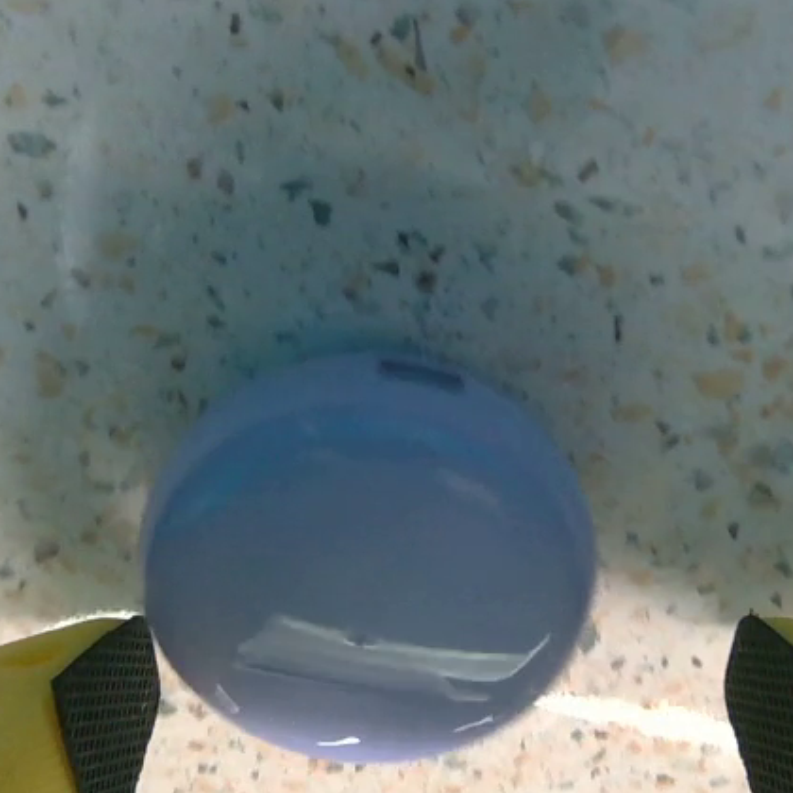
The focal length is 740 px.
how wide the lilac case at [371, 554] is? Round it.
5cm.
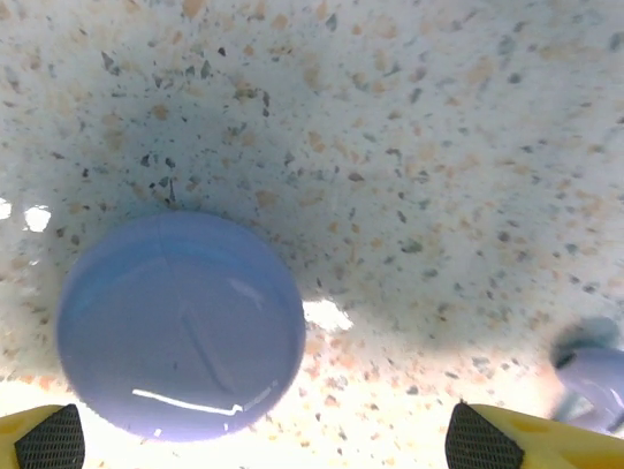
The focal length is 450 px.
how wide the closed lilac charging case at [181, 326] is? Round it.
5cm.
